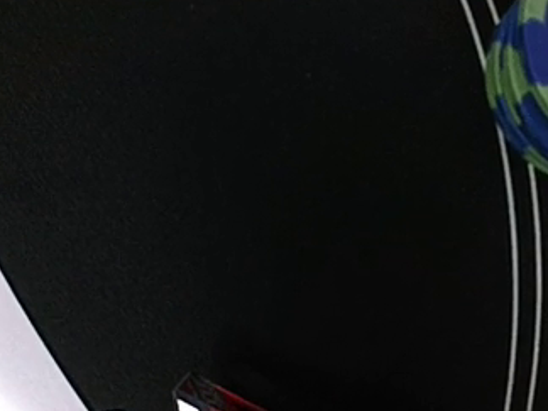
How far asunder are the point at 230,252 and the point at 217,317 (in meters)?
0.012

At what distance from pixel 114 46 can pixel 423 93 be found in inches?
2.27

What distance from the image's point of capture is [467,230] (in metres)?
0.103

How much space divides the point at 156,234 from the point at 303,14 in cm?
4.8

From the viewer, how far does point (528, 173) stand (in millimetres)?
103

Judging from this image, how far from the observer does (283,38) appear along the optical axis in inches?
4.05

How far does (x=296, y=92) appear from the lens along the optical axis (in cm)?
10.3

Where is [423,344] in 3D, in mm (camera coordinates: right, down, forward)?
(27, 26, 103)

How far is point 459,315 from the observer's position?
4.05 inches

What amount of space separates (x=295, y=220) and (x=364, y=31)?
37 mm

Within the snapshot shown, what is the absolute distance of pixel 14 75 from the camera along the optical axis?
0.103 metres

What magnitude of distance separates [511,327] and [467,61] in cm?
5.1

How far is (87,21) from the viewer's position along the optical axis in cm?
10.3

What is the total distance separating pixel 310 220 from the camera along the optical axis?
10.3 centimetres

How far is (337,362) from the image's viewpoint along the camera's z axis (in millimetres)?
103

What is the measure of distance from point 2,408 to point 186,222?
5.4 centimetres

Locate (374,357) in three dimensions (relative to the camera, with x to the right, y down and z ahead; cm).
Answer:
(1.8, 2.8, 10.3)

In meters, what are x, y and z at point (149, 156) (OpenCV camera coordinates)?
(-0.022, -0.009, 0.103)
